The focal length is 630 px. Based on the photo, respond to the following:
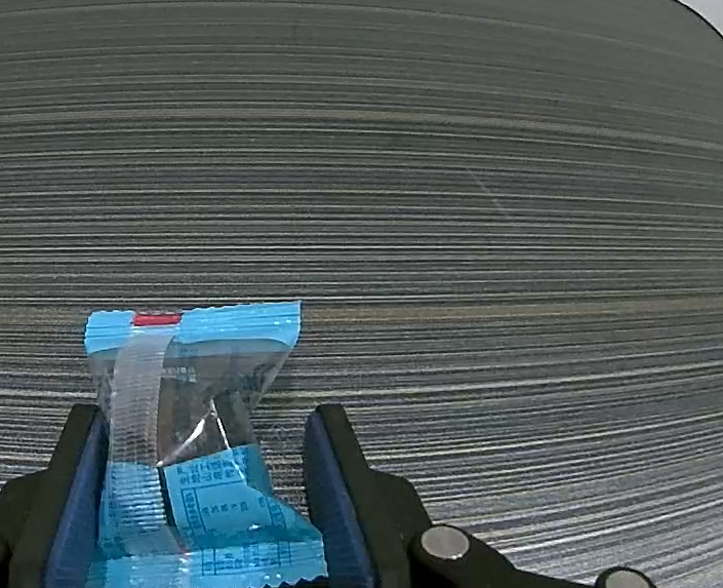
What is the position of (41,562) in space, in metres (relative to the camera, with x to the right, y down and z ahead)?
(-0.038, 0.035, 0.067)

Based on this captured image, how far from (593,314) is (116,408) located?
12.7cm

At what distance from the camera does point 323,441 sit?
0.104 m

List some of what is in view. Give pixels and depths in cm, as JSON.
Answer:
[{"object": "dark striped table", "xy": [208, 145], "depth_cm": 18.1}, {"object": "blue snack packet", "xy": [198, 453], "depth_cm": 9.9}]

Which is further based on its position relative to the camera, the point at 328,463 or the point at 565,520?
the point at 565,520

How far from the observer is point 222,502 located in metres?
0.096

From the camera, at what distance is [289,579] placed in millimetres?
93

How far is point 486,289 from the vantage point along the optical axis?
0.166 metres

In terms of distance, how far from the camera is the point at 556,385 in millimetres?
152

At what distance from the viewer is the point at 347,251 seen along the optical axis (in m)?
0.165

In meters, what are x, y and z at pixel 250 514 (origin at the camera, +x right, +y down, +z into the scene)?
(-0.016, 0.035, 0.096)

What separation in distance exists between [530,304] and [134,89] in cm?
14.1

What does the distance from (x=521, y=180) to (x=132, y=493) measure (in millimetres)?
151

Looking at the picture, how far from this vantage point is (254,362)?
4.31 inches

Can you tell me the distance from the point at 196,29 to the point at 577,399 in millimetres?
185

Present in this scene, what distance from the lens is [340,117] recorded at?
20.0 centimetres

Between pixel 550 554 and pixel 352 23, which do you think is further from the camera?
pixel 352 23
